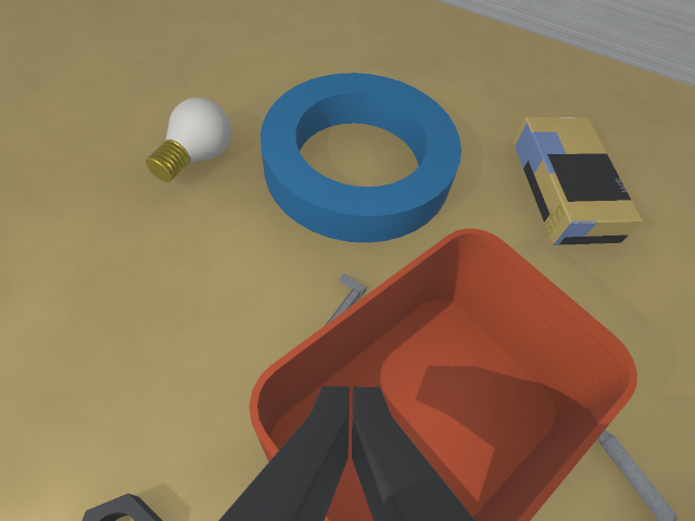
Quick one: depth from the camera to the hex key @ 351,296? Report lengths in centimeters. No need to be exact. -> 23cm.
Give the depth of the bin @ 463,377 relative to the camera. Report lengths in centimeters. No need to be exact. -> 22cm.
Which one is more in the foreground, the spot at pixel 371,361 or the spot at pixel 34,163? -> The spot at pixel 371,361.
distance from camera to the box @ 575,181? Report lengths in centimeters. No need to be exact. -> 26cm.
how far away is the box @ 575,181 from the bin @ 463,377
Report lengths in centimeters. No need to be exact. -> 13cm.
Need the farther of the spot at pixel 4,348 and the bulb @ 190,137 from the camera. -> The bulb @ 190,137.
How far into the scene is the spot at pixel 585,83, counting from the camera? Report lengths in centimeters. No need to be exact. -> 35cm.
